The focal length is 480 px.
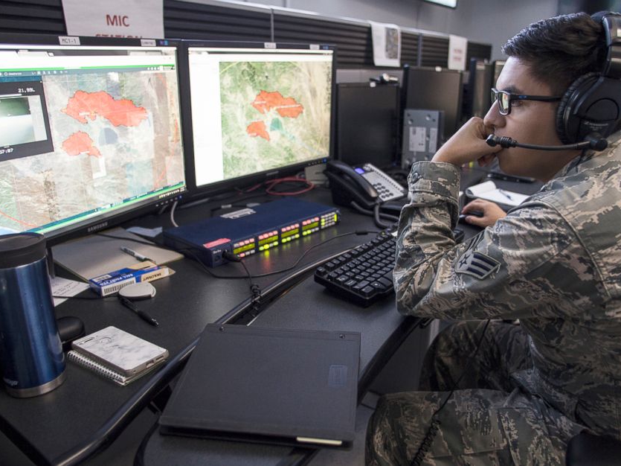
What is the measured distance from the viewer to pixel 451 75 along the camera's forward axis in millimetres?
2097

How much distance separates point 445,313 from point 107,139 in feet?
2.26

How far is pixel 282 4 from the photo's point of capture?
2.19 m

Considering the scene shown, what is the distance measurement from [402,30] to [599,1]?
2093mm

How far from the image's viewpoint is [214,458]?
0.51 meters

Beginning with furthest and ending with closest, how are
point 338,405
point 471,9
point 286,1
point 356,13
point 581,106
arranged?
1. point 471,9
2. point 356,13
3. point 286,1
4. point 581,106
5. point 338,405

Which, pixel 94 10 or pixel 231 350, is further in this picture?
pixel 94 10

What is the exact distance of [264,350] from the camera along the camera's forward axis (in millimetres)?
650

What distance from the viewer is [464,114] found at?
243 cm

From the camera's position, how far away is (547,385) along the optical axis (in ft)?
2.86

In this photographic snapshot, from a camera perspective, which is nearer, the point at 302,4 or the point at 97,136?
the point at 97,136

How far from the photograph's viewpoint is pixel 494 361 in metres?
1.11

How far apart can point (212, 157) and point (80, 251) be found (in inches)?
14.5

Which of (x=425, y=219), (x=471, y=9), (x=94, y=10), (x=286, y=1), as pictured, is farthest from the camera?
(x=471, y=9)

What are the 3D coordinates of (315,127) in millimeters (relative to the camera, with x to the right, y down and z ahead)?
(16, -322, 1481)

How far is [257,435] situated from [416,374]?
110 cm

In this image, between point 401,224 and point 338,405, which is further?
point 401,224

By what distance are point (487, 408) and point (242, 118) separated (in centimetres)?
86

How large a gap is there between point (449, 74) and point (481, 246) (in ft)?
5.05

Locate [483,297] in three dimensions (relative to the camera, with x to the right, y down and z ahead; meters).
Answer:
(0.27, 0.10, 0.74)

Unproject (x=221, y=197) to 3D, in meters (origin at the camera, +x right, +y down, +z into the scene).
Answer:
(-0.26, -0.10, 1.44)

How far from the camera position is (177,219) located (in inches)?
49.5

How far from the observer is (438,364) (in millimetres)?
1156
